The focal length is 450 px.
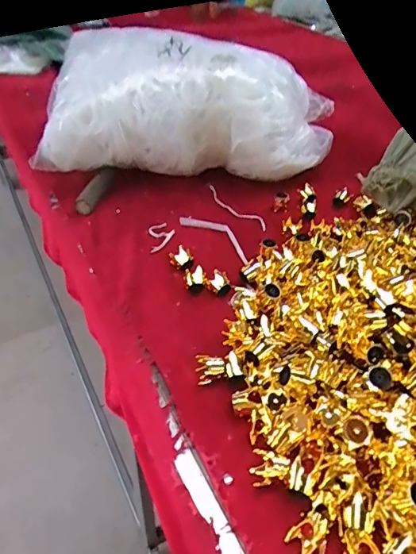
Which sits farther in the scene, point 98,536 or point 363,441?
point 98,536

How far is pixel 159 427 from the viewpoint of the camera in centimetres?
41.8

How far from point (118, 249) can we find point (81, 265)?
0.07 m

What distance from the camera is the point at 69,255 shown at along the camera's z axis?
2.158 ft

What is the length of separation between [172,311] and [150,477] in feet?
0.59

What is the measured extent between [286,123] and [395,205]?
22.4cm

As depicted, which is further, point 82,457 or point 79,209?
point 82,457

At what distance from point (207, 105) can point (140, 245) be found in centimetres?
25.6

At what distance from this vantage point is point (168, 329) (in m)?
0.49

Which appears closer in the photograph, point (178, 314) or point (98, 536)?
point (178, 314)

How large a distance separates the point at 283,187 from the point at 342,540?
0.55 m

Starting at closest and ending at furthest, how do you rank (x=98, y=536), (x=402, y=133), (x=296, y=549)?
(x=296, y=549), (x=402, y=133), (x=98, y=536)

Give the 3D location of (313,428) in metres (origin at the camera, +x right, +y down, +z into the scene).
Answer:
(0.094, 0.133, 0.393)

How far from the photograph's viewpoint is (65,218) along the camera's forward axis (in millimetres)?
682

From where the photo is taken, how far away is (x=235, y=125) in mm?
710

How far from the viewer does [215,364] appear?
0.45 metres

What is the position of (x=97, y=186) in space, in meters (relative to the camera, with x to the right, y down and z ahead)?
(-0.172, -0.142, 0.693)

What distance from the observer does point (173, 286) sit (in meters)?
0.56

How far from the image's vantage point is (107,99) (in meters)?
0.68

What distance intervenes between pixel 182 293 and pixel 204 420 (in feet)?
0.59

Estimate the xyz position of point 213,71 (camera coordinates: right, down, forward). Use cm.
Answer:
(0.8, -32.1, 69.4)

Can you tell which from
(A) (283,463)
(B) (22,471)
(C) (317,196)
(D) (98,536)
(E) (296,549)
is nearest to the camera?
(E) (296,549)

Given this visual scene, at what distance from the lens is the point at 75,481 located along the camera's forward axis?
1.12 meters
